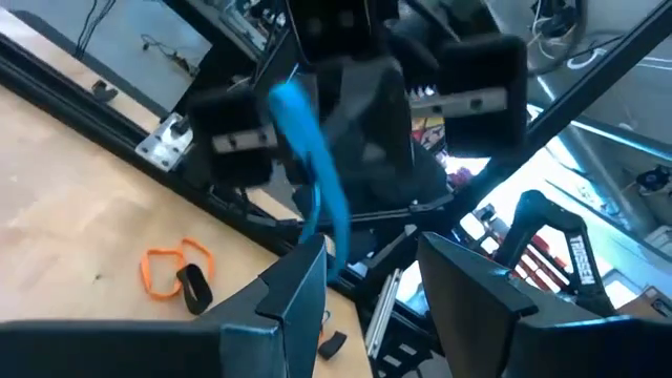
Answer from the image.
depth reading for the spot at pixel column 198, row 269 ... 376 mm
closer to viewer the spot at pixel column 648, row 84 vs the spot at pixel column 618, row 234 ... the spot at pixel column 648, row 84
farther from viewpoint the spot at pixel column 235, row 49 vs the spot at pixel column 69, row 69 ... the spot at pixel column 235, row 49
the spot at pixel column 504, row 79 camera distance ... 169 mm
